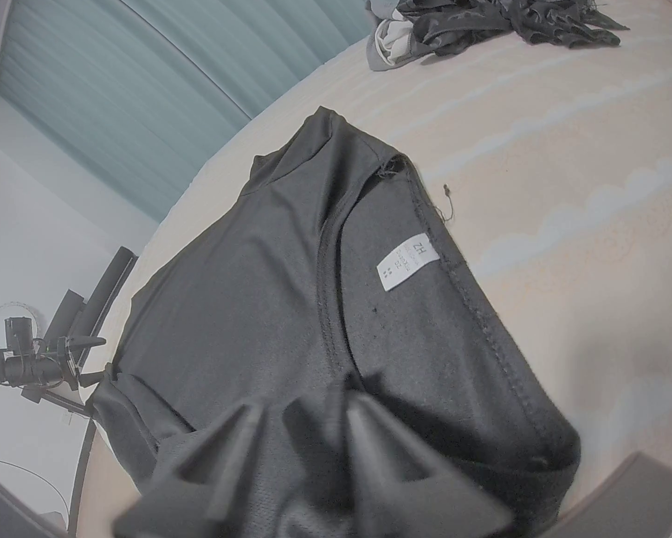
From the camera's viewpoint, the closer of the spot at pixel (468,373) and the spot at pixel (382,286) is the spot at pixel (468,373).
In camera coordinates, the spot at pixel (337,120) has a depth of 24.4 centimetres.
Comparing how far the spot at pixel (438,223) and the spot at pixel (354,217) are from the camera, the nearer is the spot at pixel (438,223).
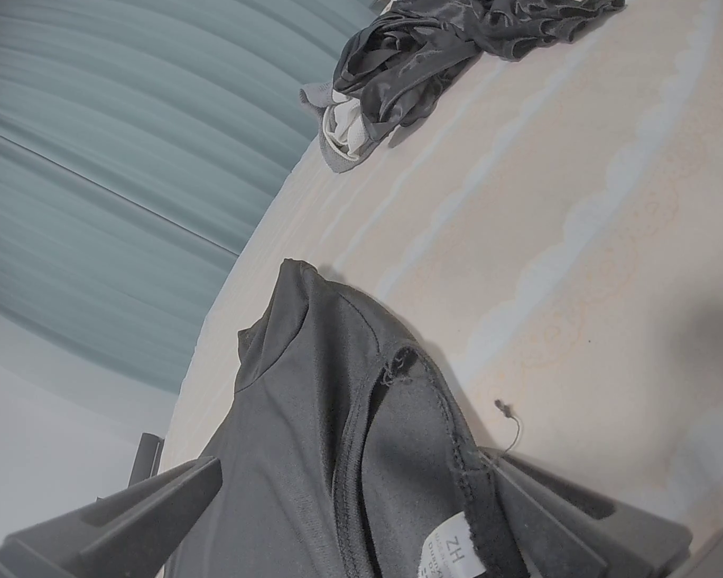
From the camera's viewpoint, the closer of the spot at pixel (518,275) and the spot at pixel (241,141) is the spot at pixel (518,275).
In camera coordinates, the spot at pixel (332,118) has a depth of 32.9 centimetres.
Comparing how far the spot at pixel (361,250) and the spot at pixel (527,393) are from the camera, the nearer is the spot at pixel (527,393).
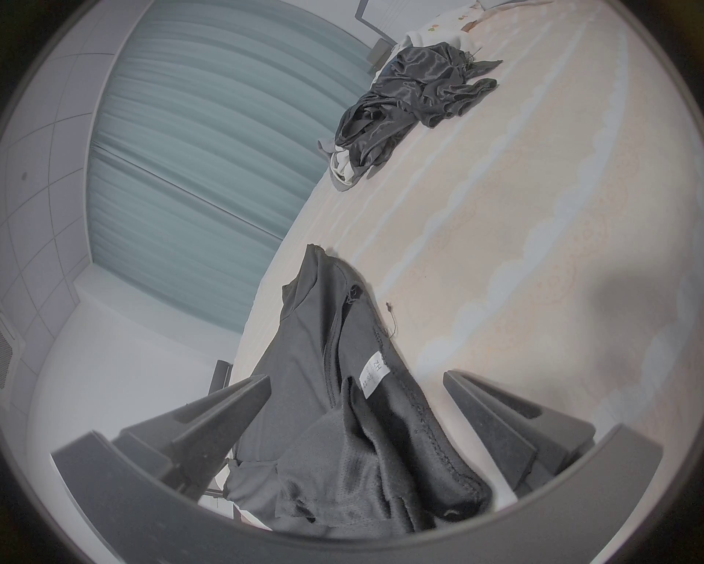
From the camera's viewpoint, the closer of the spot at pixel (295,197) and the spot at pixel (335,249) is the spot at pixel (335,249).
In camera coordinates, the spot at pixel (495,223) has a depth of 9.8 centimetres.
Comparing how far the spot at pixel (397,416) and the spot at pixel (213,358) are from the camera, the nearer is the spot at pixel (397,416).
